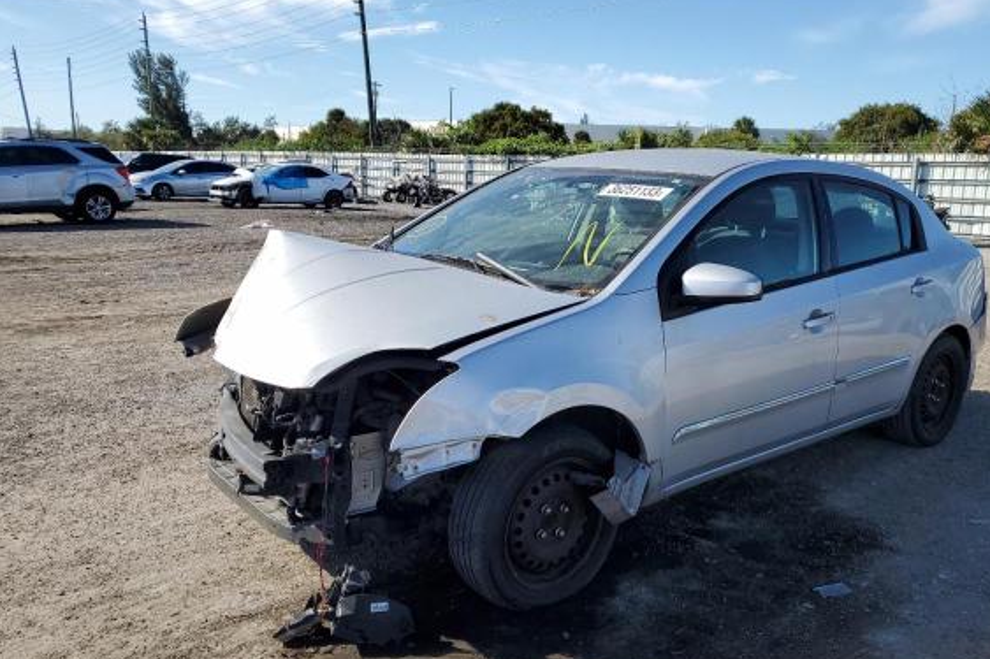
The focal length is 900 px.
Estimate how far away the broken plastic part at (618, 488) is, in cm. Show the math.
Edge pixels: (640, 460), (607, 520)
True span ≈ 27.2 cm
Span in the image = √((640 - 607)² + (520 - 460)²) = 68 px
Depth = focal length · true span / span in the image = 900 · 27.2 / 68 = 360.0 cm
